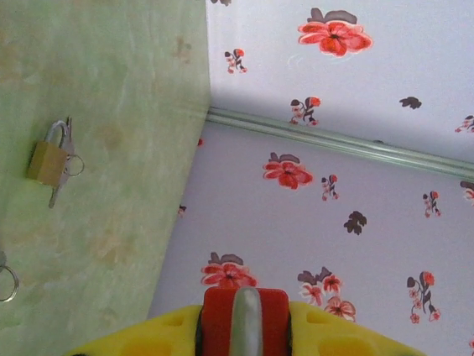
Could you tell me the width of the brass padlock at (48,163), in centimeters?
2.2 centimeters
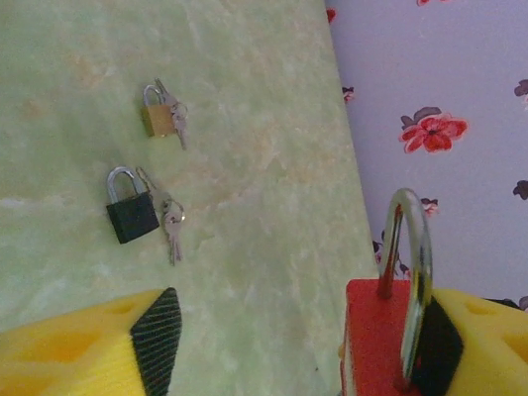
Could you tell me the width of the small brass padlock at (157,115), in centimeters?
2.3 centimeters
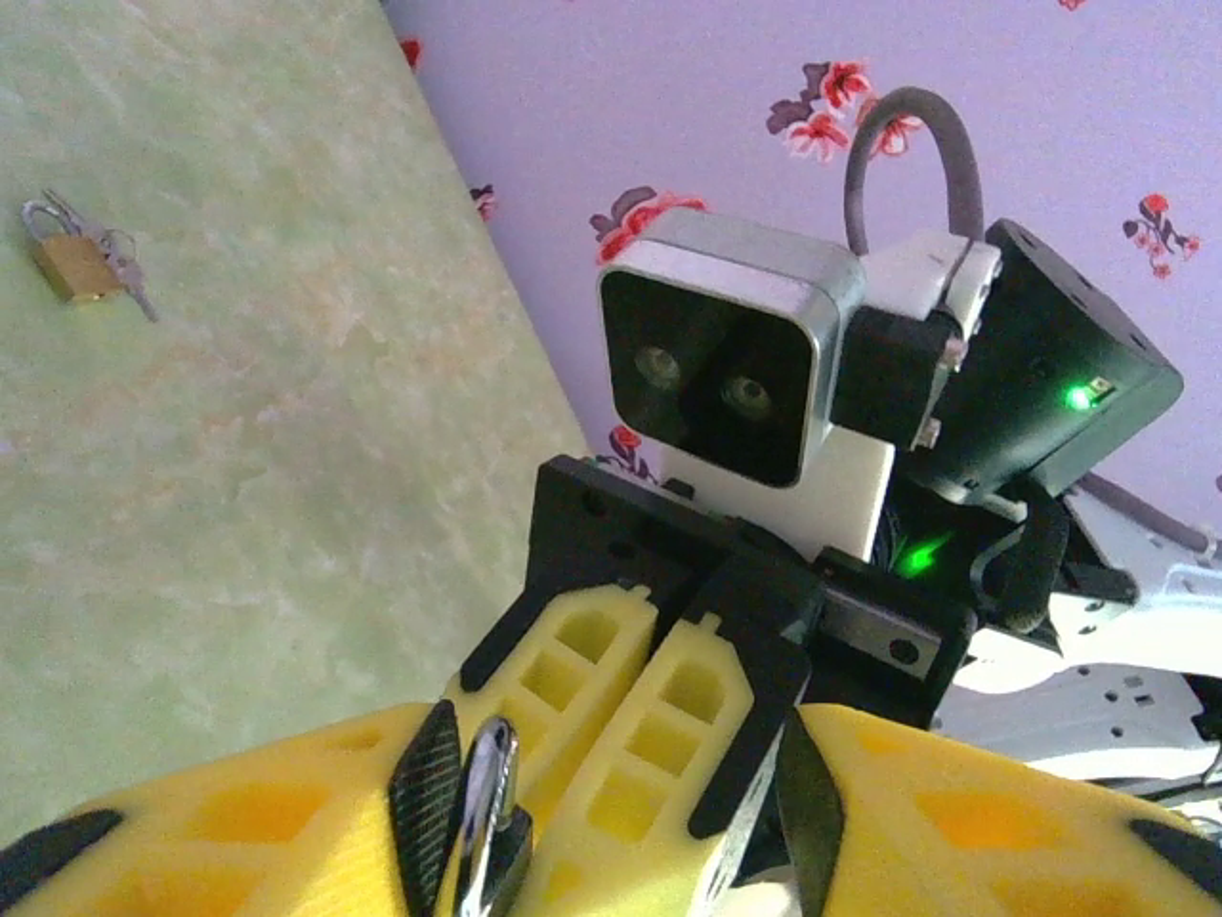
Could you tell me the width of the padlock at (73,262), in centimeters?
2.3 centimeters
